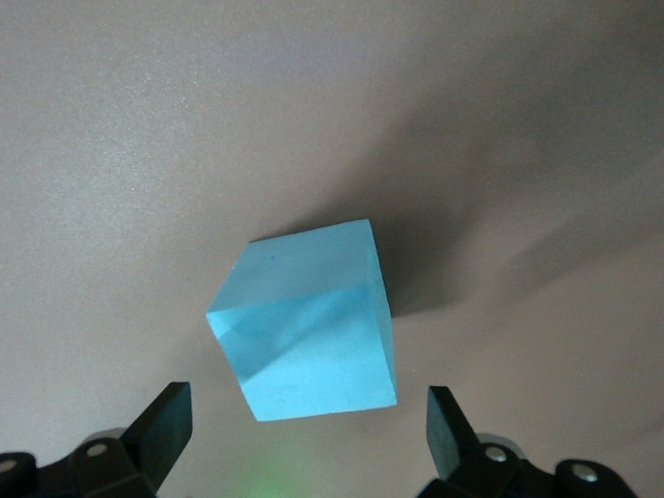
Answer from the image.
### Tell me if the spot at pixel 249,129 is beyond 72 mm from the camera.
Yes

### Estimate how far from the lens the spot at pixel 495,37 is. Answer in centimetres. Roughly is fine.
15 cm.

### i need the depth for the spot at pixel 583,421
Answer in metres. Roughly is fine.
Looks like 0.24 m.

